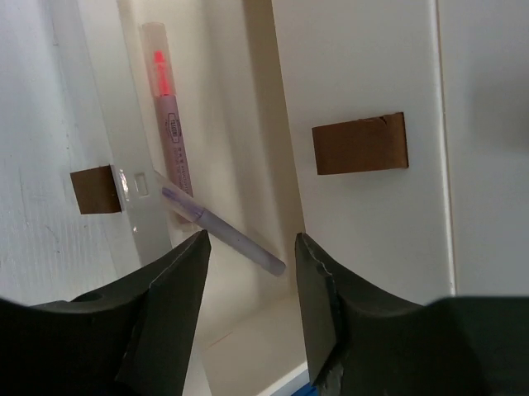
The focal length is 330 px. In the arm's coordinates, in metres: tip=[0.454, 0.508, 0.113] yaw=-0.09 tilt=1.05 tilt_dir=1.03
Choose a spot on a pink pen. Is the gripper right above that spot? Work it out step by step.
Pink pen: at (154, 36)
Spot straight below the gripper: (183, 228)
Offset right in the image ≈ -0.023 m
Offset up in the image ≈ 0.118 m
Image right, in the arm's axes = (cos(yaw), sin(yaw)) = (cos(-0.09), sin(-0.09)) = (0.996, -0.090)
Image up, in the arm's axes = (-sin(yaw), cos(yaw)) = (0.090, 0.996)
Move = offset right × image right + offset up × image up = -0.023 × (0.996, -0.090) + 0.118 × (0.090, 0.996) = (-0.012, 0.120) m
New position = tip + move = (0.454, 0.508) + (-0.012, 0.120) = (0.442, 0.628) m
Length of the move = √((-0.012)² + 0.120²) = 0.121 m
Lined up (within 0.02 m)? 0.121 ≥ 0.02, so no
